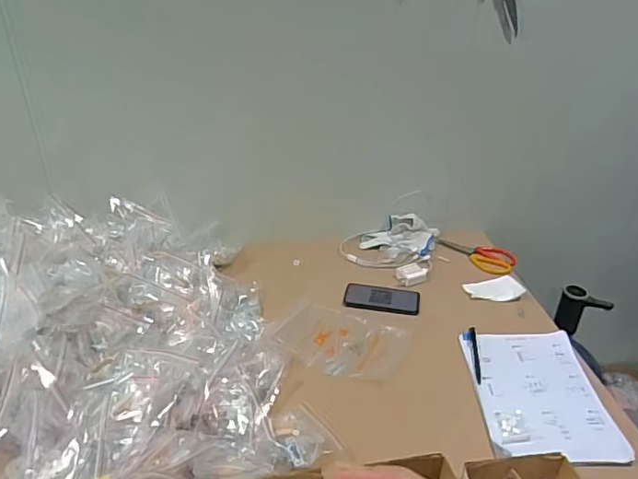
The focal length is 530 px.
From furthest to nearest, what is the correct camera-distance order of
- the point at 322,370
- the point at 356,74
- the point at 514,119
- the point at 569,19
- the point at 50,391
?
the point at 514,119
the point at 569,19
the point at 356,74
the point at 322,370
the point at 50,391

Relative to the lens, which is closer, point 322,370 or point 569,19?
point 322,370

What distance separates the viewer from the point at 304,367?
38.37 inches

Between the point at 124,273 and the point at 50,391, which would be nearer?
the point at 50,391

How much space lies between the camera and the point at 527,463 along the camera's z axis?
752 millimetres

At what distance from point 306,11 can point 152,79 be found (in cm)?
36.4

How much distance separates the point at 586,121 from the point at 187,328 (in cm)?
125.0

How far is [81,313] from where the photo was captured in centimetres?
84.6

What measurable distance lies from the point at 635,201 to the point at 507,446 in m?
1.046

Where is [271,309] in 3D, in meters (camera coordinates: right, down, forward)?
(-0.098, 0.145, 1.096)

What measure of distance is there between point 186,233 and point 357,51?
556 mm

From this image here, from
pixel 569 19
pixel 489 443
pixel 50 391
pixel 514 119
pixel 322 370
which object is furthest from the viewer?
pixel 514 119

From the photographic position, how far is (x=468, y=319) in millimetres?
1072

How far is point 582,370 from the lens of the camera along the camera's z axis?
94.6 cm

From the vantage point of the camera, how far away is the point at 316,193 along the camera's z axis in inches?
51.77

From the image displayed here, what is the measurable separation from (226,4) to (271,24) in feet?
0.327

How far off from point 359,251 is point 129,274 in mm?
528

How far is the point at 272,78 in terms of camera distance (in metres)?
1.210

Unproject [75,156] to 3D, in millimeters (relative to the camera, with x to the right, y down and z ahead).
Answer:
(-524, -180, 1161)

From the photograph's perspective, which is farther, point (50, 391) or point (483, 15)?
point (483, 15)

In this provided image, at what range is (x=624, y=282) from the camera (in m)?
1.642

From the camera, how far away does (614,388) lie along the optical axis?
1.585 metres

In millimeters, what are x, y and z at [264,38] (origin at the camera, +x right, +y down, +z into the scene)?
(-119, -441, 1167)
